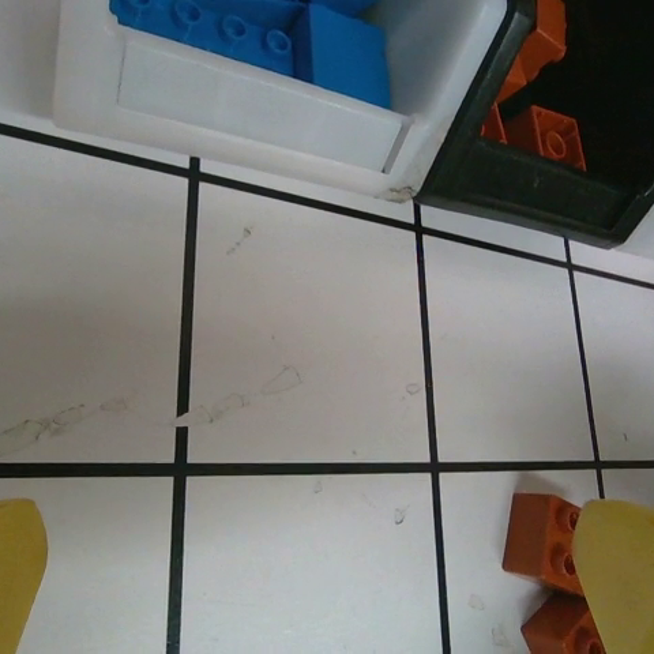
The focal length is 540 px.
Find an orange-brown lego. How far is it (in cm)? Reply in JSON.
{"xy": [542, 521], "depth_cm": 20.5}
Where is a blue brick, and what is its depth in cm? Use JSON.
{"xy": [339, 55], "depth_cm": 18.8}
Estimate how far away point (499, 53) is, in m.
0.17
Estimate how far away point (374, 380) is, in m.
0.20
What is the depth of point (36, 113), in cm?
16.8
